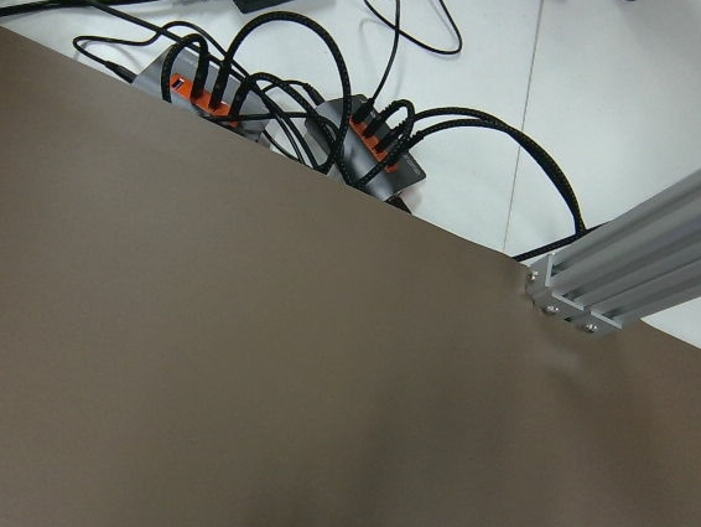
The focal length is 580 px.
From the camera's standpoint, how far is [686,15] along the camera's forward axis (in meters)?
0.82

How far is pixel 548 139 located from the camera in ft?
1.99

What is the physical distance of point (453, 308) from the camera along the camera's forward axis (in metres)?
0.38

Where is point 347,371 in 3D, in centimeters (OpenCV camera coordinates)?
(-0.2, 6.3, 33.7)

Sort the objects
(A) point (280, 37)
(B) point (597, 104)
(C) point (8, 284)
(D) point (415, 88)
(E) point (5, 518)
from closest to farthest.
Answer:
(E) point (5, 518)
(C) point (8, 284)
(A) point (280, 37)
(D) point (415, 88)
(B) point (597, 104)

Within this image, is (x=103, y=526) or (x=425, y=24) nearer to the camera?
(x=103, y=526)

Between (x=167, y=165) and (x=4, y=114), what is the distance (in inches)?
3.62

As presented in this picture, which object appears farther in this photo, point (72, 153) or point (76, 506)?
point (72, 153)

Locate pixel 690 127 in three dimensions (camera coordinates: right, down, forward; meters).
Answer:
(0.415, -0.167, 0.715)

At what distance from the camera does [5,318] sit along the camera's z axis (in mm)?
280

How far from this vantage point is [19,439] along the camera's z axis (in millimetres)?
262

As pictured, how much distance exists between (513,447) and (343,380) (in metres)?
0.12

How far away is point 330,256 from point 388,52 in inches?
11.24

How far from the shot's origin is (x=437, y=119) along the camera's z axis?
1.783 ft

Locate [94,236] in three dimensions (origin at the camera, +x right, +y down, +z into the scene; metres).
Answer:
(-0.140, -0.015, 0.313)

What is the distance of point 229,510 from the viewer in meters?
0.28

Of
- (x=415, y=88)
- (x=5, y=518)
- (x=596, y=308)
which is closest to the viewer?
(x=5, y=518)

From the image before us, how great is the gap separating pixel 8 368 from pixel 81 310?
0.04m

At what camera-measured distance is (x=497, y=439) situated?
1.170ft

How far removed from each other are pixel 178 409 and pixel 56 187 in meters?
0.14

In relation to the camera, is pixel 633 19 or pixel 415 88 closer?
pixel 415 88

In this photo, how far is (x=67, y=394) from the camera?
277mm

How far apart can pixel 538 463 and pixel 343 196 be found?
0.21m
